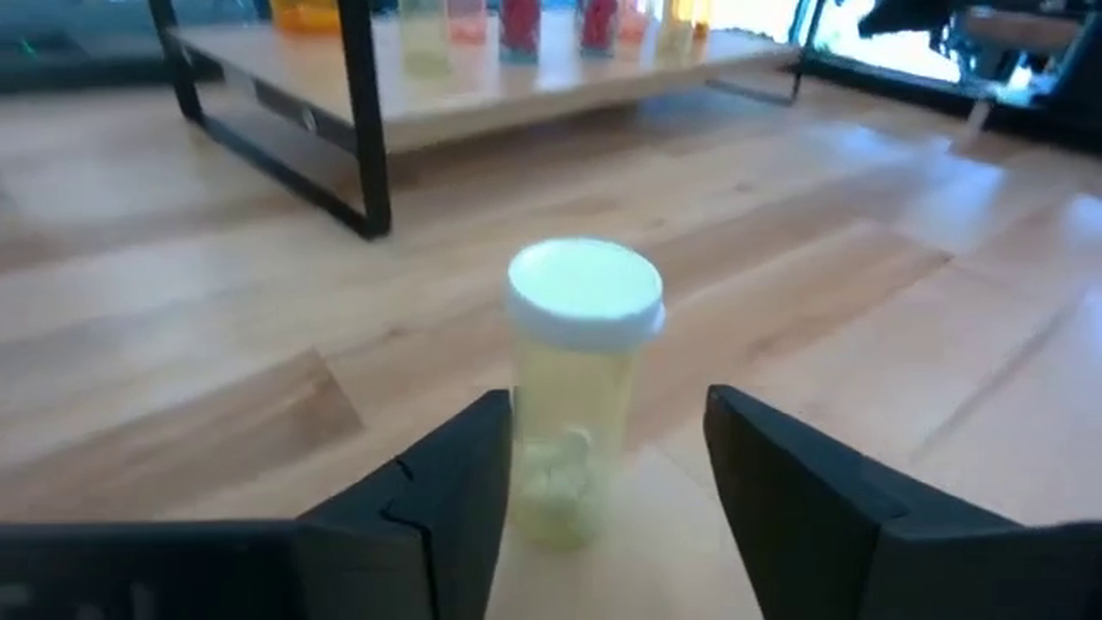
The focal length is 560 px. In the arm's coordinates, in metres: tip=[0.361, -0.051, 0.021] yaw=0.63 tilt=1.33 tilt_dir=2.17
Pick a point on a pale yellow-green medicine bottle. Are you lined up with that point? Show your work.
Pale yellow-green medicine bottle: pixel (582, 291)
Spot straight below the gripper: (608, 412)
Gap right in the picture ≈ -0.010 m
Gap up in the picture ≈ -0.005 m (measured in the arm's xy plane; from this camera angle, the point appears above the landing spot)
Picture right, in the arm's axes = (cos(yaw), sin(yaw)) = (cos(0.63), sin(0.63)) = (0.808, 0.589)
Picture up, in the arm's axes = (-sin(yaw), cos(yaw)) = (-0.589, 0.808)
Move = gap right × picture right + gap up × picture up = -0.010 × (0.808, 0.589) + (-0.005) × (-0.589, 0.808) = (-0.005, -0.010) m
Goal = tip + move = (0.361, -0.051) + (-0.005, -0.010) = (0.356, -0.061) m
Length of the move = √((-0.005)² + (-0.010)²) = 0.011 m
Lined up (within 0.02 m)? 0.011 < 0.02, so yes
